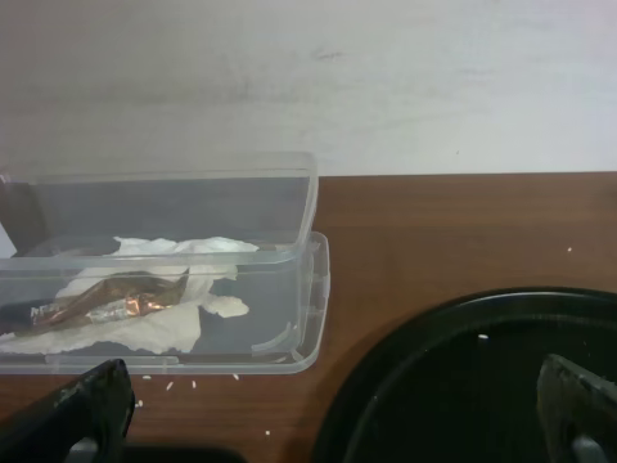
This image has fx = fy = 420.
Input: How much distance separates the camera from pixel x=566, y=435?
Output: 79 millimetres
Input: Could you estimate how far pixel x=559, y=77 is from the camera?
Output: 529 millimetres
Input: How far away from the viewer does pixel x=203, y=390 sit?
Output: 306 millimetres
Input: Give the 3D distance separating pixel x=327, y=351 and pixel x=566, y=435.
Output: 258 millimetres
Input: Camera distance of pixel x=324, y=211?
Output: 531 millimetres
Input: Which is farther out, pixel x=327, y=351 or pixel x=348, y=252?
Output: Pixel x=348, y=252
